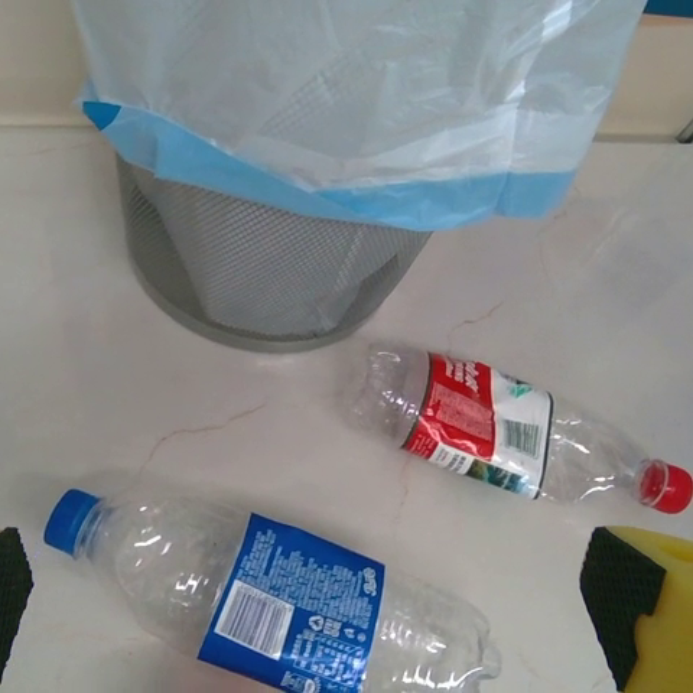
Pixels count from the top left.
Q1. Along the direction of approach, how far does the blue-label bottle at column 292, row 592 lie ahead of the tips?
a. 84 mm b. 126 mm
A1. b. 126 mm

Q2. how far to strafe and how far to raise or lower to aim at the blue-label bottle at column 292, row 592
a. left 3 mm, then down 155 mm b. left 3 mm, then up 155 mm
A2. a. left 3 mm, then down 155 mm

